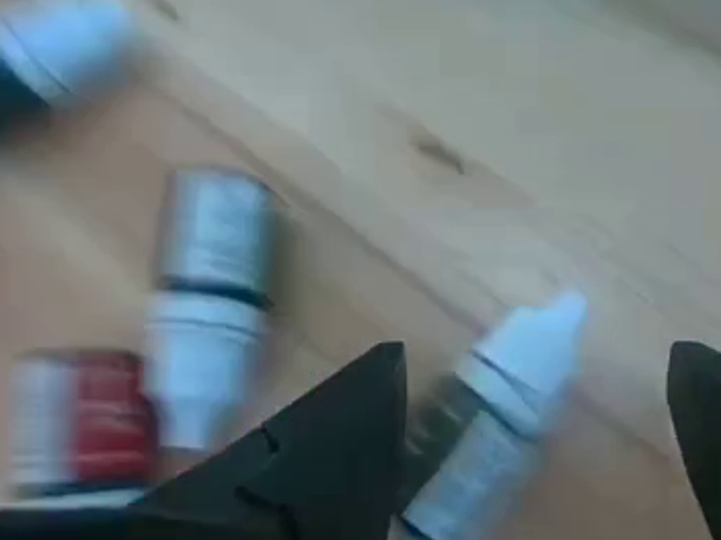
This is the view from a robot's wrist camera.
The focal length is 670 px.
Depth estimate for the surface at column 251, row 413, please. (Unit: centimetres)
13.5 centimetres
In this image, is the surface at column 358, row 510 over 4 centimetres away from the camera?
Yes
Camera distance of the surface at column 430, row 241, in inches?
5.4 inches
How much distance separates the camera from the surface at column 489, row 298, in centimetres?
13.1 centimetres
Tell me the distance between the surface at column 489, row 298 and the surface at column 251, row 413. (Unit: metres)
0.051 metres
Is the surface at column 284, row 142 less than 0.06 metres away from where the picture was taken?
No
